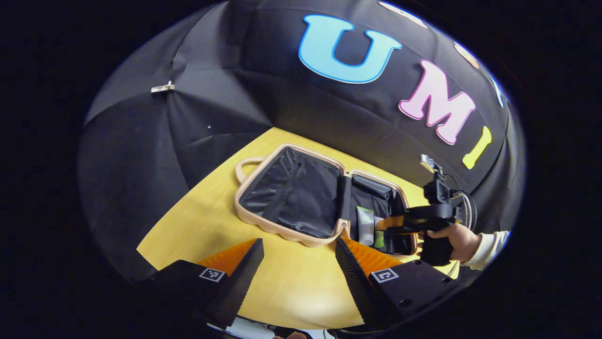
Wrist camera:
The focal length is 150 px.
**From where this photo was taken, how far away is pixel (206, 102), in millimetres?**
Approximately 450 millimetres.

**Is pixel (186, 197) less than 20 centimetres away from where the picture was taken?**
No.

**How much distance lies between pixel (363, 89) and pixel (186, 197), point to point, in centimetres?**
Approximately 63.7 centimetres.

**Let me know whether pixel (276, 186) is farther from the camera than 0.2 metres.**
Yes.

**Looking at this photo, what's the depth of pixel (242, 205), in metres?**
Approximately 0.283 metres.

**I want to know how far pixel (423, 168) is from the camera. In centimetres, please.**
Approximately 56.7 centimetres.

